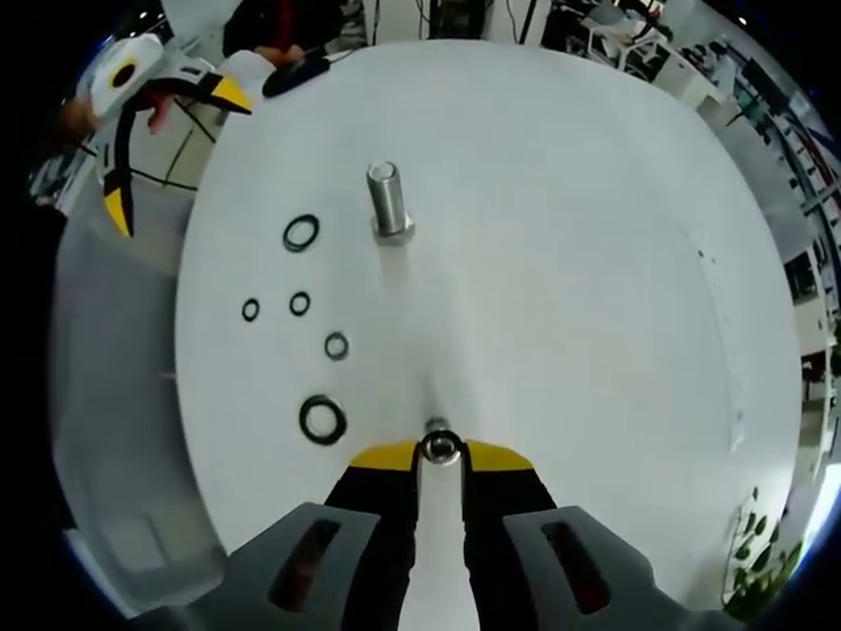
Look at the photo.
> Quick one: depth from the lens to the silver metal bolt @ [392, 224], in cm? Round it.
The silver metal bolt @ [392, 224] sits about 18cm away.
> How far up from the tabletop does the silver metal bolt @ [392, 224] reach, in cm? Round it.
It stands 7cm high.
